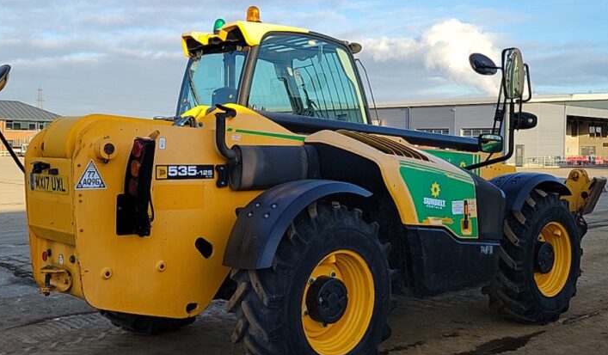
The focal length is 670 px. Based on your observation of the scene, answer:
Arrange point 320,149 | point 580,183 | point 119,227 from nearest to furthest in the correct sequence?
point 119,227 < point 320,149 < point 580,183

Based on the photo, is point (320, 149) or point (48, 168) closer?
point (48, 168)

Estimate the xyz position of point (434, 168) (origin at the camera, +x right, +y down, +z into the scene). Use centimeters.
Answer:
(95, -6, 489)

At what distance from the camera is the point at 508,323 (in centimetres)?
590

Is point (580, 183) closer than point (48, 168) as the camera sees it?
No

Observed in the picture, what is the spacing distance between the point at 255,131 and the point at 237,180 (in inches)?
14.6

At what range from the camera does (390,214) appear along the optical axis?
4802 millimetres

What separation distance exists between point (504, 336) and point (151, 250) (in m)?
3.09

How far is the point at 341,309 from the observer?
168 inches

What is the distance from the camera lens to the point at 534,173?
6.07 m

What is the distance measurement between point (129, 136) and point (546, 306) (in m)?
3.87

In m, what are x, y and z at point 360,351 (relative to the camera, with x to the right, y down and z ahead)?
(0.36, 1.11, 4.30)

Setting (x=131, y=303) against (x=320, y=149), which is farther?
(x=320, y=149)

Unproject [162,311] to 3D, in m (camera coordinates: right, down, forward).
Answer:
(-0.84, 0.80, 3.99)

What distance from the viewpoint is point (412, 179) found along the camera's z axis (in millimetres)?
4681

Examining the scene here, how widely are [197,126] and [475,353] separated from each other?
104 inches

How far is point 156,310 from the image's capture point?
3.97m

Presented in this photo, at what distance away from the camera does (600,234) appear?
39.8 ft

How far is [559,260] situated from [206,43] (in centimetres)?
371

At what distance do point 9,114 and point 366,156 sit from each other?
7799 centimetres

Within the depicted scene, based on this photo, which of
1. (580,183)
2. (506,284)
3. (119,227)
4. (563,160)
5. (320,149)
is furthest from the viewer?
(563,160)

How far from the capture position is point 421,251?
4.68 meters

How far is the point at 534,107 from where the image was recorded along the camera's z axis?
52.0 meters
